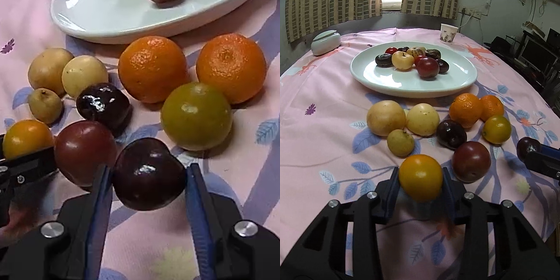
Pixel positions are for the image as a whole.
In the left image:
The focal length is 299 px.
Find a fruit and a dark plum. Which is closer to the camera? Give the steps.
Fruit: at (27, 139), depth ≈ 18.7 cm
Dark plum: at (150, 174), depth ≈ 11.2 cm
Comparison: 11.2 < 18.7
Closer to the camera: dark plum
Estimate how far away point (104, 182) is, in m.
0.11
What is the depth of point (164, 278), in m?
0.13
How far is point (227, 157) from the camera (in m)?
0.17
